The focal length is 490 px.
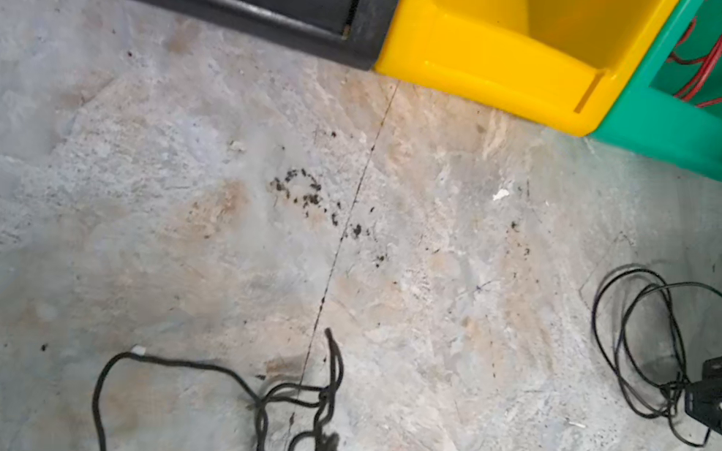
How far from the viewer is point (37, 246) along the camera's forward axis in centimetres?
15.9

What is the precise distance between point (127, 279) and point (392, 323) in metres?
0.104

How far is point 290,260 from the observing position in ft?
0.642

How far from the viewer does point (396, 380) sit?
0.204 metres

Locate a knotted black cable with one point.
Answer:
(311, 438)

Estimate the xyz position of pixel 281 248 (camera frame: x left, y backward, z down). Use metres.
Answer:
(0.031, -0.195, 0.010)

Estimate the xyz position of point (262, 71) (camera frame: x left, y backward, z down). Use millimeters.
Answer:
(40, -210, -57)

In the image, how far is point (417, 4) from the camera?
18.9 centimetres

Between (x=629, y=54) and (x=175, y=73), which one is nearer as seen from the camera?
(x=175, y=73)

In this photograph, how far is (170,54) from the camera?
0.638 feet

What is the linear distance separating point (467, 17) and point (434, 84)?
0.085ft

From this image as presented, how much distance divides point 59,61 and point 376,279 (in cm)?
13.7

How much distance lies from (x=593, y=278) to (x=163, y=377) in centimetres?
22.4

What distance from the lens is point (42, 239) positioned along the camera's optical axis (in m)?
0.160

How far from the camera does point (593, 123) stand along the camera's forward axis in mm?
245

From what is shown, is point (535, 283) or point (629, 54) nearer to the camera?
point (629, 54)

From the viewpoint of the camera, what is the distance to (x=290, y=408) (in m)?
0.181
